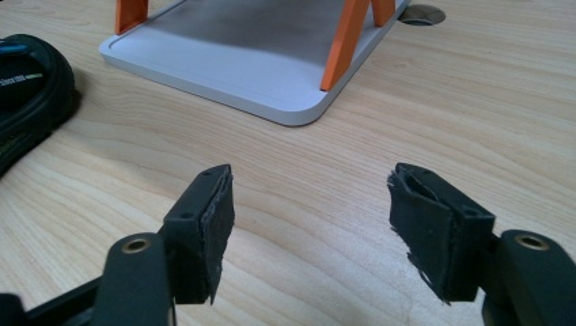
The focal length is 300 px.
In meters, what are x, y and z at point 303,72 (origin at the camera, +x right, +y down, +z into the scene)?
(0.012, -0.069, 0.226)

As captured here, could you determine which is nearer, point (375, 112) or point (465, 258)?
point (465, 258)

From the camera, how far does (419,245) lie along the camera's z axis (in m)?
0.085

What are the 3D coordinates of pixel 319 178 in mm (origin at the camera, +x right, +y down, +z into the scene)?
(19, 9, 176)

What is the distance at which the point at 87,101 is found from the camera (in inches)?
9.80

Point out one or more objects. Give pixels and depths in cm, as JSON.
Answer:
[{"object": "sandal", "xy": [31, 95], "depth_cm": 21.1}, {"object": "shelf", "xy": [258, 61], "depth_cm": 24.3}]

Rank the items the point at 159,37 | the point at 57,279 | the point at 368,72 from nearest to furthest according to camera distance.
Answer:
the point at 57,279
the point at 368,72
the point at 159,37

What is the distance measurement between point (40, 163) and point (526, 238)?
0.266 meters

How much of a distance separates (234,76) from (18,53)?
0.153 metres

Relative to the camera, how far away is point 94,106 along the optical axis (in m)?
0.243

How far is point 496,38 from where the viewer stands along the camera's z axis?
10.19 inches

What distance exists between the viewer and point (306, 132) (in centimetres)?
20.3

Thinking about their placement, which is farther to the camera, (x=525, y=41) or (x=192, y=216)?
(x=525, y=41)

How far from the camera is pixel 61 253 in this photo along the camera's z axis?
0.519 ft

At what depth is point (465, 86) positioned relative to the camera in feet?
0.722

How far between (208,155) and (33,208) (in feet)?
0.360

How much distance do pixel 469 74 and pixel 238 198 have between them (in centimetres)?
20.2

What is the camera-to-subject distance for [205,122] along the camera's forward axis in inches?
8.56
